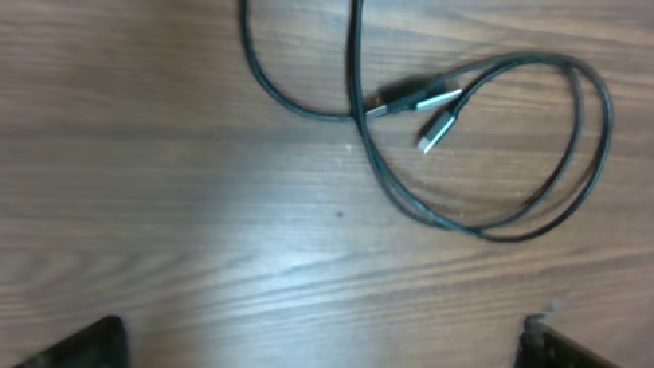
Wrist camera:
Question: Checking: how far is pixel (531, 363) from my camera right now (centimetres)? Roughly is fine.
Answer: About 9 cm.

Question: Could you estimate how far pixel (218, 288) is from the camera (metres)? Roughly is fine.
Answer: Pixel (218, 288) sits about 0.31 m away.

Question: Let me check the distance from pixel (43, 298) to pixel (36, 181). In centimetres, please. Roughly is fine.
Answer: Best guess: 9 cm.

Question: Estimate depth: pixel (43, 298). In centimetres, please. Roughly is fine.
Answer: 30 cm, roughly.

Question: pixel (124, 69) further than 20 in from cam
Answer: Nope.

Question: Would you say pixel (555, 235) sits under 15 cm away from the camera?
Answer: Nope.

